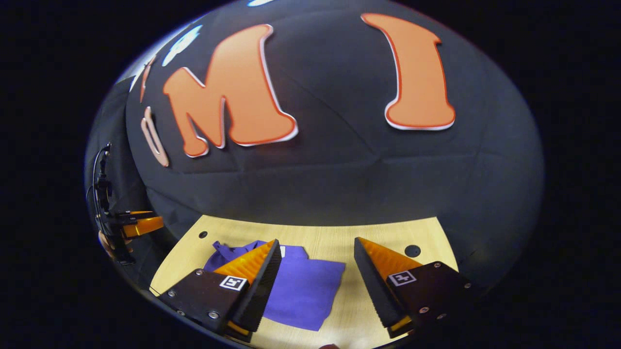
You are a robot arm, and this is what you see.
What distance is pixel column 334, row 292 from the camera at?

From the lens, pixel column 334, row 292 is about 289mm away.

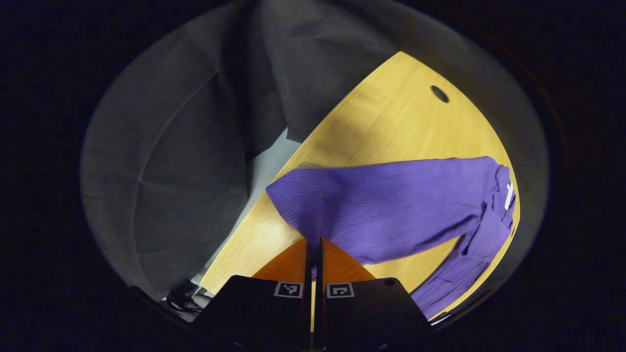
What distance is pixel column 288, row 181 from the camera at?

From the lens, pixel column 288, row 181 is about 156mm away.

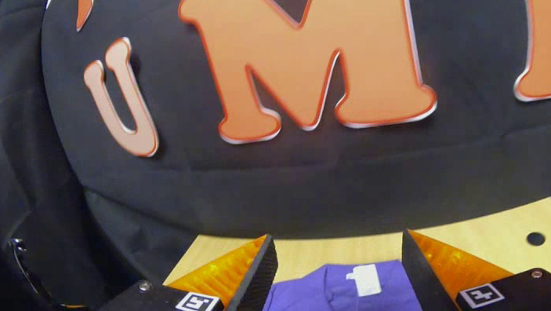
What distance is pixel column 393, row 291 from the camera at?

From the lens, pixel column 393, row 291 is about 401mm away.

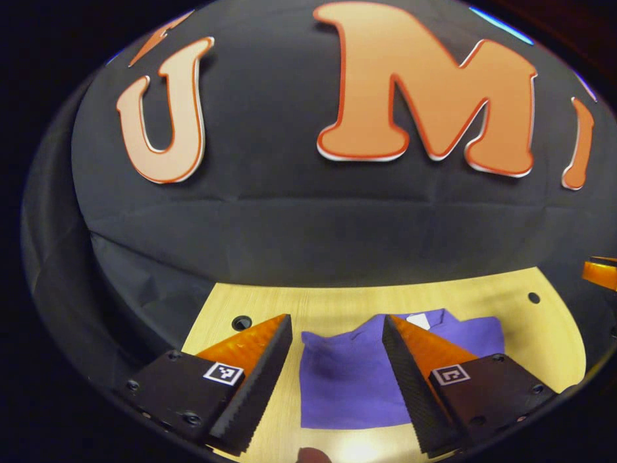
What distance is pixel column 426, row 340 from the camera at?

From the lens, pixel column 426, row 340 is about 90mm away.

